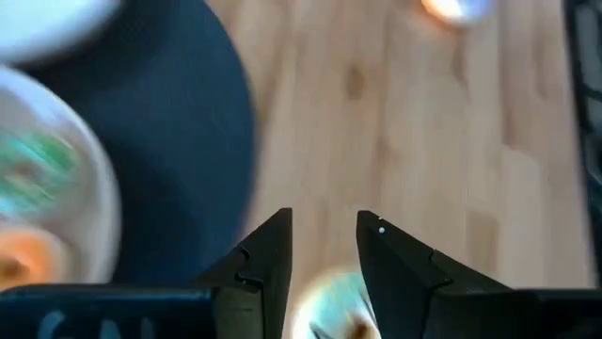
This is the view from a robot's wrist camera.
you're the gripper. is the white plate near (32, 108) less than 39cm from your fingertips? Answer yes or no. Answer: Yes.
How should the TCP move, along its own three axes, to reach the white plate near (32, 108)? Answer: 17.6cm to the left, then 2.9cm up, then 8.9cm forward.
